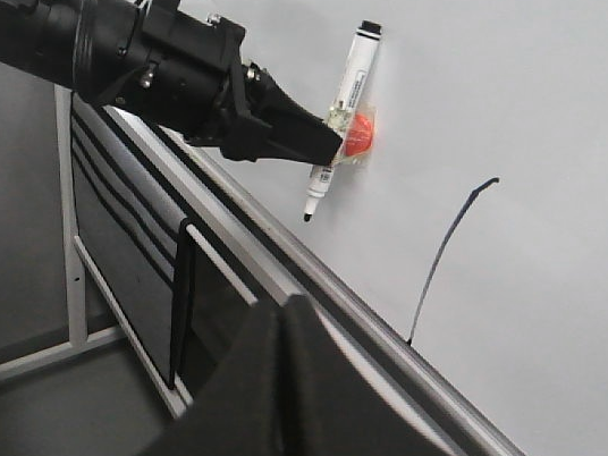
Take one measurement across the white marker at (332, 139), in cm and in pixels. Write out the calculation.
Physical span ≈ 14.6 cm
Edge pixels: (306, 220), (372, 23)
Span in pixels = sqrt((372 - 306)^2 + (220 - 23)^2) = 208 px
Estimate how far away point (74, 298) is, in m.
1.183
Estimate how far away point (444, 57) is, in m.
0.303
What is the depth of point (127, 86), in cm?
28.8
